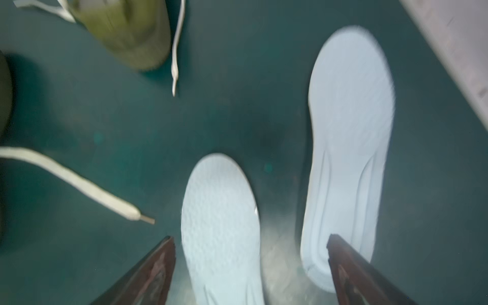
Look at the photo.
What does the arm have to do, in the gripper's frame, to bring its fingertips to the insole at (351, 94)? [millimetres]
=> right: 107; up: 56; forward: 128
